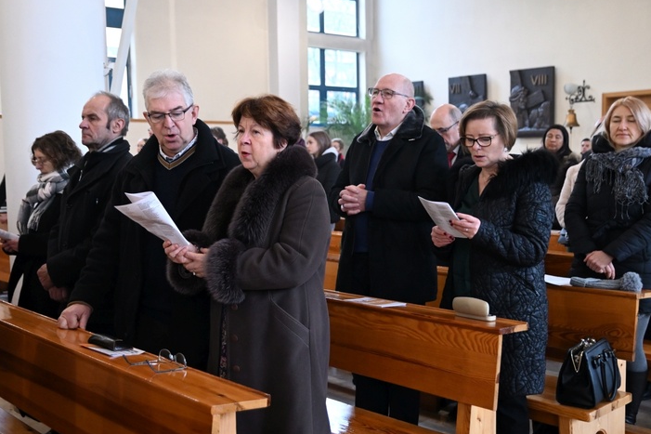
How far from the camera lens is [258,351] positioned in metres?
2.22

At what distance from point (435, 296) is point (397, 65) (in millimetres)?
12841

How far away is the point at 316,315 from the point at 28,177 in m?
3.03

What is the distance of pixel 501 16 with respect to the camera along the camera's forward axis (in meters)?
13.6

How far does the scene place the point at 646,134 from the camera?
3.56 m

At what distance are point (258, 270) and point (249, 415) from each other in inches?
16.6

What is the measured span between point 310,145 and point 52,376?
5.37m

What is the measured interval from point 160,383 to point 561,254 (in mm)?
3009

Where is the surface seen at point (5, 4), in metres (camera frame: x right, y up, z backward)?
(-1.90, 1.26, -4.63)

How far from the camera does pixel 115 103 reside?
3.35 m

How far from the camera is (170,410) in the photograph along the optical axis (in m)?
1.97

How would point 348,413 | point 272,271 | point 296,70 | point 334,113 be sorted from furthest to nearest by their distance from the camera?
point 334,113 → point 296,70 → point 348,413 → point 272,271

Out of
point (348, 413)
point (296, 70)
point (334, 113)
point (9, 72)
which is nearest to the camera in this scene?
point (348, 413)

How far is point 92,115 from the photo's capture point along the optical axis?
329cm

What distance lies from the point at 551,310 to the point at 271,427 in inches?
71.0

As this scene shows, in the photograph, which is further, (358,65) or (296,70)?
(358,65)

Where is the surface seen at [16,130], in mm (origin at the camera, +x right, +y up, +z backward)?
(-1857, 519, -4676)

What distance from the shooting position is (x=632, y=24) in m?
11.7

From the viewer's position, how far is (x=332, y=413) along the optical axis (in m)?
2.95

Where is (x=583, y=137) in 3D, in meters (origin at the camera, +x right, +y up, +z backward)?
(4.09, 1.27, -12.44)

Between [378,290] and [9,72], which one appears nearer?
[378,290]

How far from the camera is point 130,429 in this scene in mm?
2163

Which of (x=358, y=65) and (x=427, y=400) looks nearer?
(x=427, y=400)
